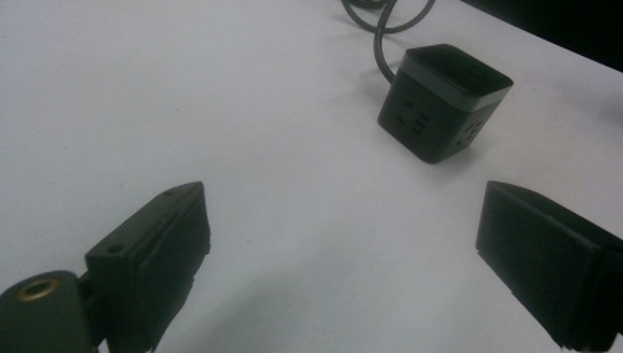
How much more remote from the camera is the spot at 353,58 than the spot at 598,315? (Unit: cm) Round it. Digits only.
26
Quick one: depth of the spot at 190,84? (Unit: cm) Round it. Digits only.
23
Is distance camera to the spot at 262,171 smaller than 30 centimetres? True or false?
True.
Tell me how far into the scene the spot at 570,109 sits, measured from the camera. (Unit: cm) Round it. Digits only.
35
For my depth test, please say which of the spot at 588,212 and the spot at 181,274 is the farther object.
spot at 588,212
